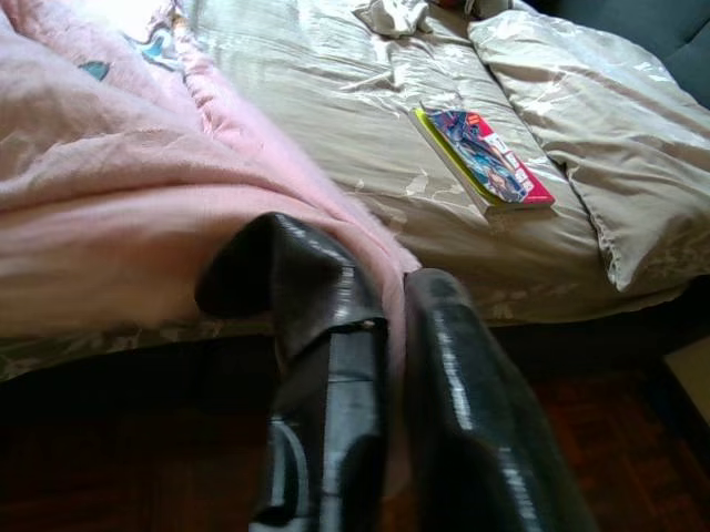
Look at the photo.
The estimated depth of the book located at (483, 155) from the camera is 683 mm.
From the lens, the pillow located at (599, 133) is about 777 mm away.
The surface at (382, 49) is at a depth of 911 mm.
